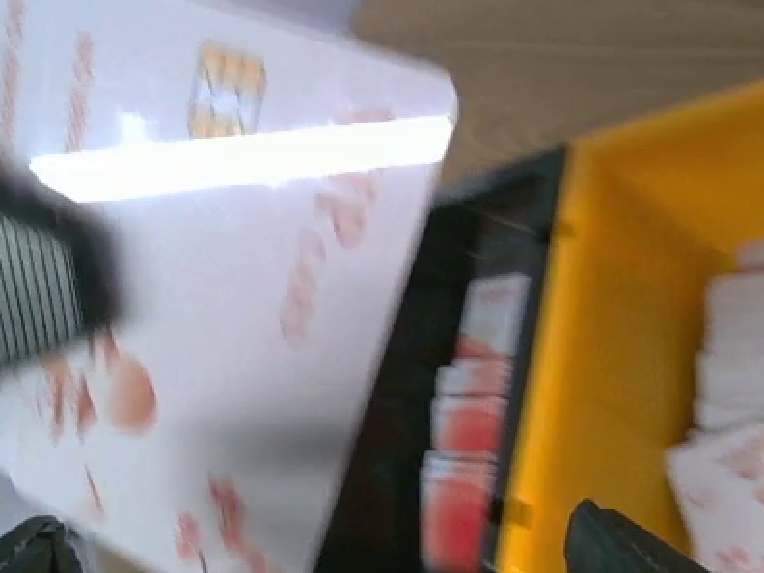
what's the forward distance to the card seen at 251,153 from the fingertips along the gripper's axis

0.012 m

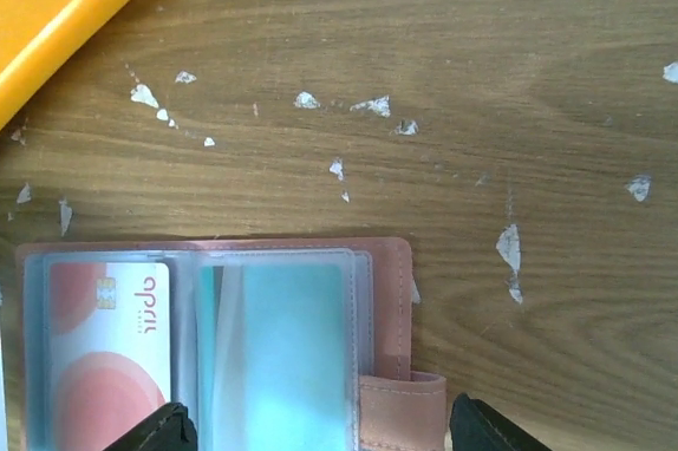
what's the forward distance to the card holder seen at 281,340 from the fingertips along the gripper's axis
Options: 0.019 m | 0.048 m | 0.031 m

0.048 m

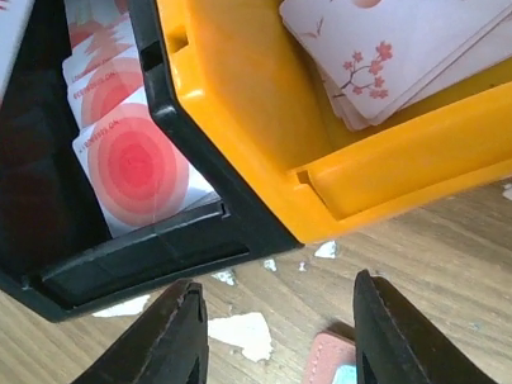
what's the forward distance to the card seen at 396,0 from the fingertips along the gripper's axis
Options: 0.184 m | 0.098 m | 0.052 m

0.098 m

